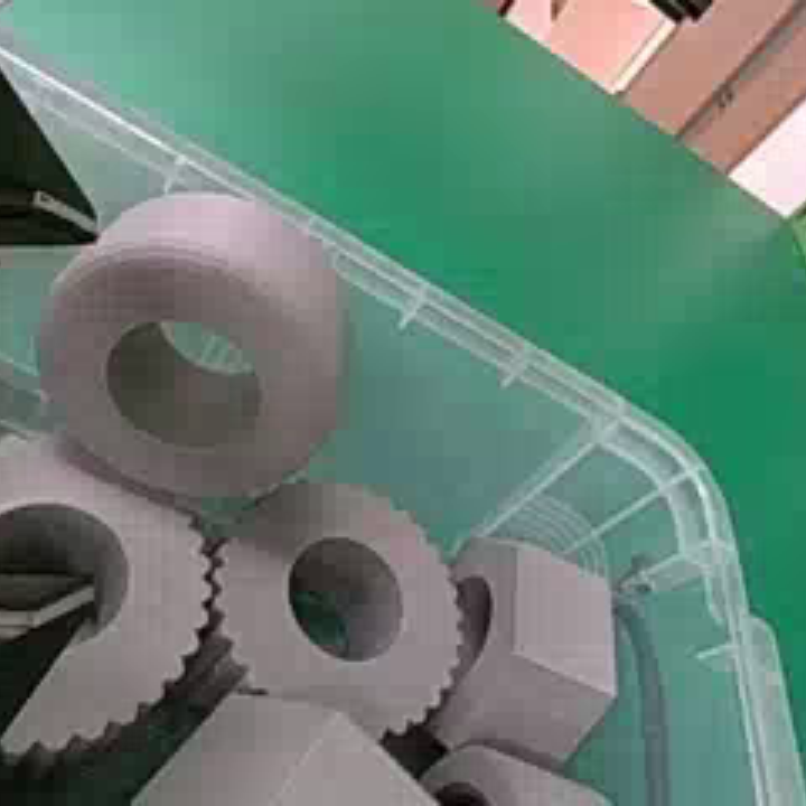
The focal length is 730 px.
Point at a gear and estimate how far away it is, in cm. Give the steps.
Pixel: (327, 545)
Edges: (224, 554), (458, 649)
Size in the image = √((458 - 224)² + (649 - 554)²) = 253 px
True size ≈ 9.9 cm
Depth = focal length · true size / size in the image = 730 · 9.9 / 253 = 28.6 cm
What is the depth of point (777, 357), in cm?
77.7
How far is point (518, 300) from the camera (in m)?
0.607
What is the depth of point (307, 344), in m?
0.225
